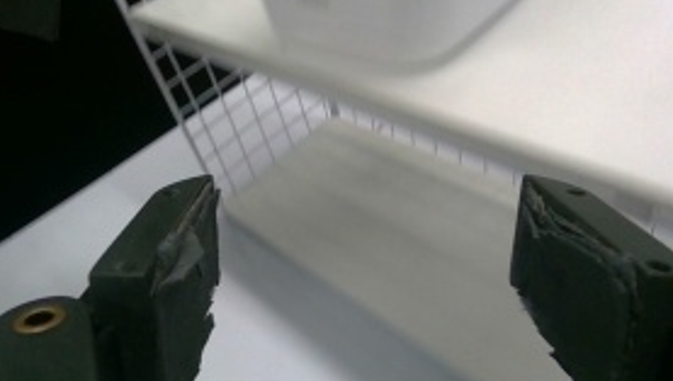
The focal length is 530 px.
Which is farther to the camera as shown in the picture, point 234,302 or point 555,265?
point 234,302

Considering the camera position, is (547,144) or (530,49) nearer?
(547,144)

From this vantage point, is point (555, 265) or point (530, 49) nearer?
point (555, 265)

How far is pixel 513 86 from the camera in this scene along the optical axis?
206 millimetres

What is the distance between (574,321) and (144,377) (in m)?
0.064

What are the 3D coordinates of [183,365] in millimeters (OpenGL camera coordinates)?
(-23, -26, -77)

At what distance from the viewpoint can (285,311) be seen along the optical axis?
15.68 inches

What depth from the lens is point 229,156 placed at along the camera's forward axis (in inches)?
21.36

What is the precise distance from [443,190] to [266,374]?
0.196 meters

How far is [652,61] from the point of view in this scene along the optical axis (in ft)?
0.659

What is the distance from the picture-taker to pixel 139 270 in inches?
2.65

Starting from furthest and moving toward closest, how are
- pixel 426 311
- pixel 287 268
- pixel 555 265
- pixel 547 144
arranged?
pixel 287 268 > pixel 426 311 > pixel 547 144 > pixel 555 265

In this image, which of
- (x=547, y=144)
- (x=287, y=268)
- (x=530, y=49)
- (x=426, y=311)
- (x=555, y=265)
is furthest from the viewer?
(x=287, y=268)

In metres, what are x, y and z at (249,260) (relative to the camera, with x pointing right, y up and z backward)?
(-0.074, -0.059, -0.443)

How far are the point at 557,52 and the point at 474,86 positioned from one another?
1.55 inches

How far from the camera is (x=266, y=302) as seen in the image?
1.340ft

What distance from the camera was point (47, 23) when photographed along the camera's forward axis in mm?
255

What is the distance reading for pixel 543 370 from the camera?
0.308m

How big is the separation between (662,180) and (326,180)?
1.076 feet

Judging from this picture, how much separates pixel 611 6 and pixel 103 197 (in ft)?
1.623

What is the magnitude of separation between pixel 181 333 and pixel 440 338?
285mm

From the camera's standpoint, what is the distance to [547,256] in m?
0.089

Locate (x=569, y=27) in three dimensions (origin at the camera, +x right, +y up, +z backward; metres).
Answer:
(0.100, 0.070, -0.227)
